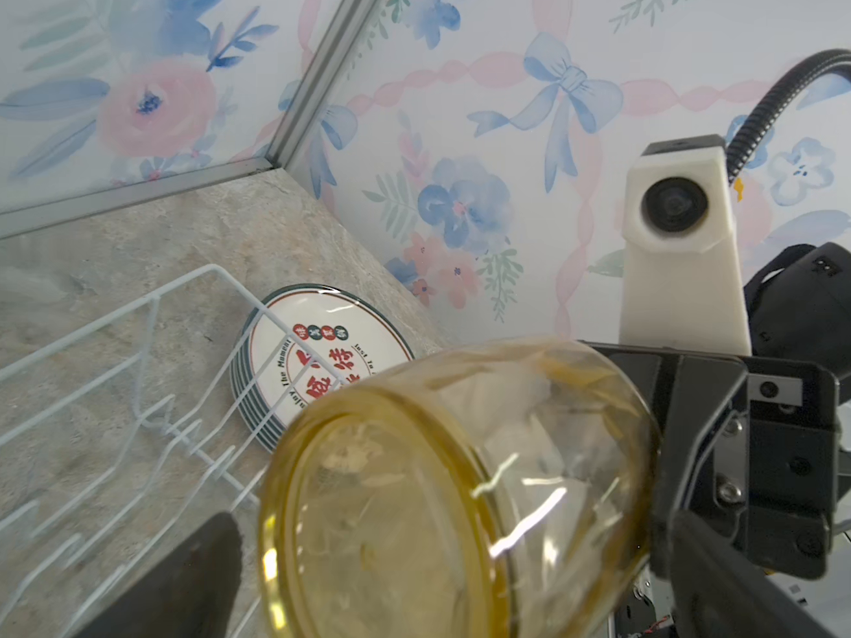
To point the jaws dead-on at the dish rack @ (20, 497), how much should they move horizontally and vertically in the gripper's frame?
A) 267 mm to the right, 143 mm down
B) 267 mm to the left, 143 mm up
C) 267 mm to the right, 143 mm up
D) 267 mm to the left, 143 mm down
D) 267 mm to the left, 143 mm down
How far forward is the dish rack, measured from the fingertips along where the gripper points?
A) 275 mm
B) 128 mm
B) 128 mm
